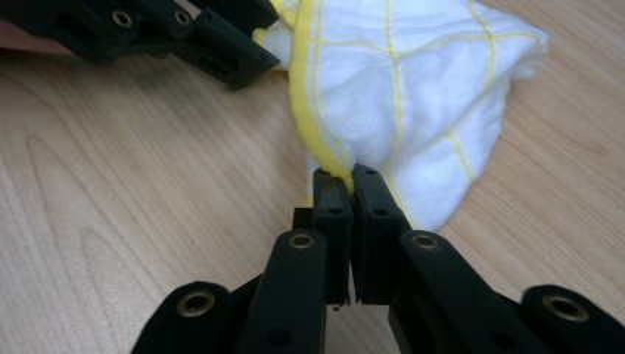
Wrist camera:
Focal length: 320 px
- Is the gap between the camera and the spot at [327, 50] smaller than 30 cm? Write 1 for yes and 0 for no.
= 1
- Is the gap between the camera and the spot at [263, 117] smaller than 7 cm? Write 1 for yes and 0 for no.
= 0
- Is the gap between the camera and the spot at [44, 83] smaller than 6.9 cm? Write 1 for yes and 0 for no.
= 0
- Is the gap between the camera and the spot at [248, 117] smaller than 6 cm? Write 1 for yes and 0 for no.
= 0
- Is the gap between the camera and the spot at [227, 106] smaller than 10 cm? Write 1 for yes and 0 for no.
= 0
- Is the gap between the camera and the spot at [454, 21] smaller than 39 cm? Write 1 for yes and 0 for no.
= 1
